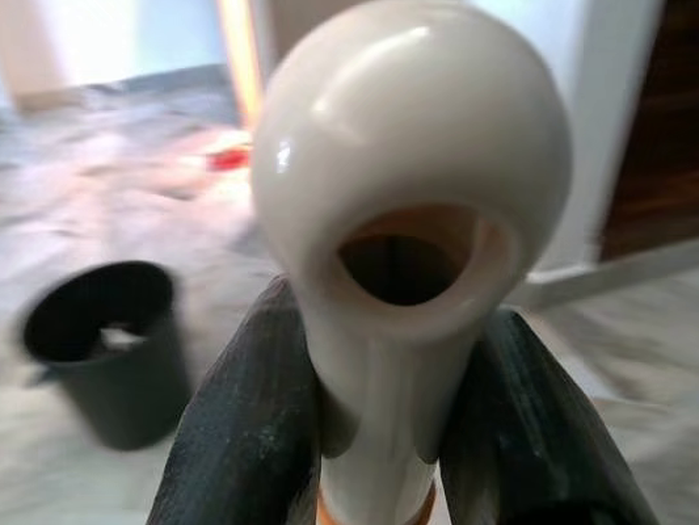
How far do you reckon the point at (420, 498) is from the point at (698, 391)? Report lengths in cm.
106.9 centimeters
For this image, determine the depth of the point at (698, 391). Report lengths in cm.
95.5 centimeters
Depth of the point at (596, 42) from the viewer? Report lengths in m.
0.860 meters
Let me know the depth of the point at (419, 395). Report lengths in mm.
65 millimeters
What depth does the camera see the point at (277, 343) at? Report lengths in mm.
67 millimeters
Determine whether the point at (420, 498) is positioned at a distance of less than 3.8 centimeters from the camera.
No
